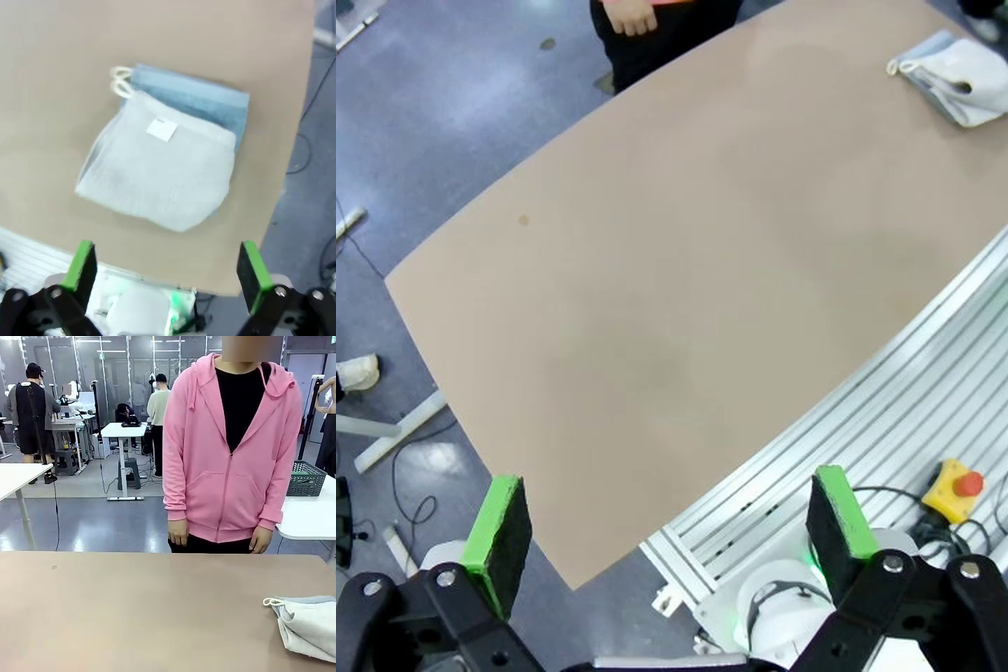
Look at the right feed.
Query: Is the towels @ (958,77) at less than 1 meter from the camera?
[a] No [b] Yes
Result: [b] Yes
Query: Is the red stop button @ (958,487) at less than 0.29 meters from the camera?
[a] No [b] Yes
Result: [a] No
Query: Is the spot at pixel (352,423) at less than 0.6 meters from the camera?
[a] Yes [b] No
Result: [b] No
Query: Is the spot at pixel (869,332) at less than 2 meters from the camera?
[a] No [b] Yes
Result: [b] Yes
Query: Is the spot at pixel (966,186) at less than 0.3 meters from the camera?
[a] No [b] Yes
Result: [a] No
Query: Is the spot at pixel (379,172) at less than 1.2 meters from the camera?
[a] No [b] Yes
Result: [a] No
